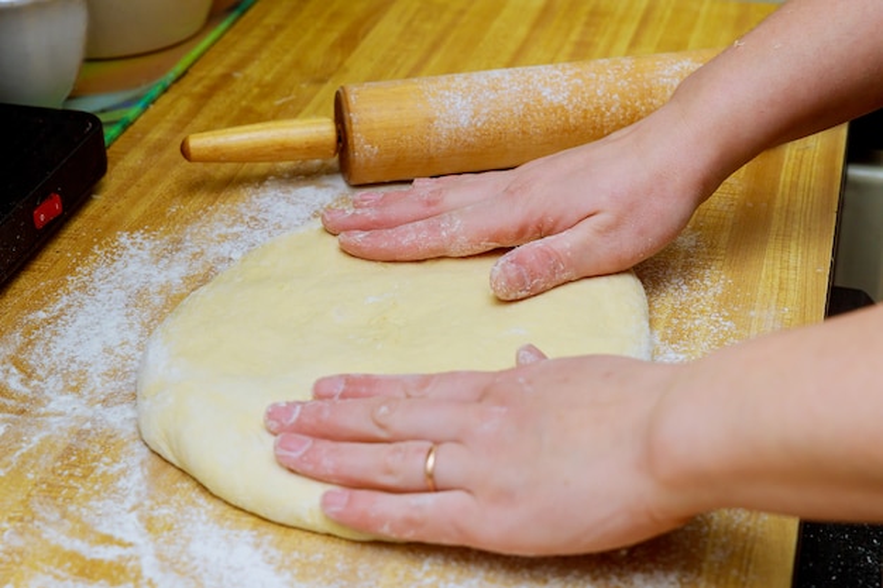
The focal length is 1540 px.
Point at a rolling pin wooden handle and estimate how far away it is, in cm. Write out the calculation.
Pixel: (265, 141)
Edges: (181, 148), (337, 137)
Span in the image = √((337 − 181)² + (148 − 137)²) = 156 px
Real span ≈ 9.4 cm
Depth = focal length × real span / span in the image = 1540 × 9.4 / 156 = 92.8 cm
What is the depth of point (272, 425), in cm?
71.7
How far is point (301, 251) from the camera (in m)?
0.848
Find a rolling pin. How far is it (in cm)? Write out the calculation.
Pixel: (460, 117)
Edges: (189, 160), (714, 54)
Span in the image = √((714 − 189)² + (160 − 54)²) = 536 px
Real span ≈ 32.1 cm
Depth = focal length × real span / span in the image = 1540 × 32.1 / 536 = 92.2 cm
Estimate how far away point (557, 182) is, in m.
0.817
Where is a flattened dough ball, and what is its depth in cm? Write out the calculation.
Pixel: (342, 334)
Edges: (138, 402), (634, 275)
Span in the image = √((634 − 138)² + (402 − 275)²) = 512 px
Real span ≈ 25.7 cm
Depth = focal length × real span / span in the image = 1540 × 25.7 / 512 = 77.3 cm
